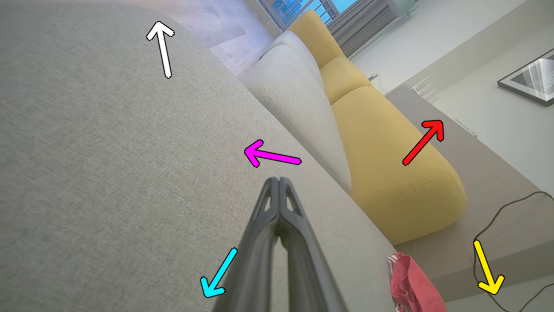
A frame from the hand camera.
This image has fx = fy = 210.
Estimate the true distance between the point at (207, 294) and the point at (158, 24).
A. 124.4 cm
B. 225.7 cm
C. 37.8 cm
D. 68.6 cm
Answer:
C
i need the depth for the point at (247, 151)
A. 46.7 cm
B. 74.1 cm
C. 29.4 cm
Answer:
C
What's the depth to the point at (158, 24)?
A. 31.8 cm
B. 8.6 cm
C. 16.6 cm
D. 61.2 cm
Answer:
A
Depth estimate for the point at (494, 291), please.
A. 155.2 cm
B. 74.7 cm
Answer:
B
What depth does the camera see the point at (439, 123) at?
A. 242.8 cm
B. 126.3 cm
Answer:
B
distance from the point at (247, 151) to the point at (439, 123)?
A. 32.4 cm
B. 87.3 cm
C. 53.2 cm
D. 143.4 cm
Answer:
D
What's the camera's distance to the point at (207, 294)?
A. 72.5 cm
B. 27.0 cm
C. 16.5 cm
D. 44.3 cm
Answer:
C
